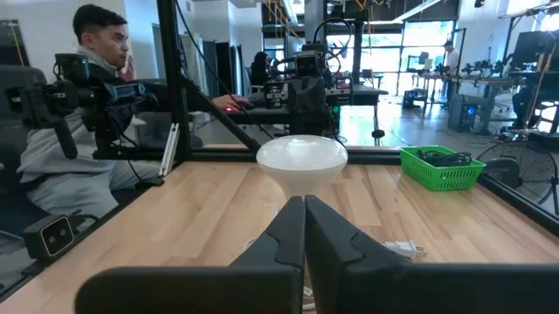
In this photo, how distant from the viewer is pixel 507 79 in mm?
3805

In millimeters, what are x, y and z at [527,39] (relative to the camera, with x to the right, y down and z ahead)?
(3337, -1588, 3733)

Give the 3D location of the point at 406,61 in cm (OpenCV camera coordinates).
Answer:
(224.8, -169.5, 488.7)

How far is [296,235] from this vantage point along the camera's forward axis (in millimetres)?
71

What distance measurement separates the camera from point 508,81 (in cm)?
381.9

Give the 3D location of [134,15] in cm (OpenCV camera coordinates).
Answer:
(-216.3, -218.8, 426.7)

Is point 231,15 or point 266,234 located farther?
point 231,15

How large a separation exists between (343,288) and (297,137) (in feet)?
0.873

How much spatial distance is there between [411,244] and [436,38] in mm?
5361

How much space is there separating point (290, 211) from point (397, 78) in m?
5.436

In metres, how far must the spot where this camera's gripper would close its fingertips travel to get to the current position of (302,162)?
0.160

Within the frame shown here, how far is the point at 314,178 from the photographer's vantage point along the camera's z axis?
0.263 m

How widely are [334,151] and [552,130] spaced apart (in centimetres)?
497.3

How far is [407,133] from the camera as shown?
406.6cm

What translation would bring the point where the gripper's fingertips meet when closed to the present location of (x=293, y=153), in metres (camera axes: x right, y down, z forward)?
(0.005, -0.023, 0.176)

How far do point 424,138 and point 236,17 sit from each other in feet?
12.660

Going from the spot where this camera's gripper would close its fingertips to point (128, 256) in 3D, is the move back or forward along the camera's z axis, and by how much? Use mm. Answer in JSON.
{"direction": "forward", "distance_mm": 286}

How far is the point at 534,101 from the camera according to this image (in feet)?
11.830

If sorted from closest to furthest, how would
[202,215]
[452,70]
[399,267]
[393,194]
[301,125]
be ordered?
[399,267], [202,215], [393,194], [301,125], [452,70]

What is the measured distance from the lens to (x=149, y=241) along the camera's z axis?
43.1 centimetres

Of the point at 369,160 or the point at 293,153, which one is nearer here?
the point at 293,153

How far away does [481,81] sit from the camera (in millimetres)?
4082

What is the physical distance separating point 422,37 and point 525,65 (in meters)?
1.526

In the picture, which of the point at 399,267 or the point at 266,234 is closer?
the point at 399,267

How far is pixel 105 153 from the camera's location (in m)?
0.818

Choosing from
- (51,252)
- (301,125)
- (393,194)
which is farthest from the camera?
(301,125)

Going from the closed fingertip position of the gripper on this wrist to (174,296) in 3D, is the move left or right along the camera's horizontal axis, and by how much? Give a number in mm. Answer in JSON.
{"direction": "left", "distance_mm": 23}
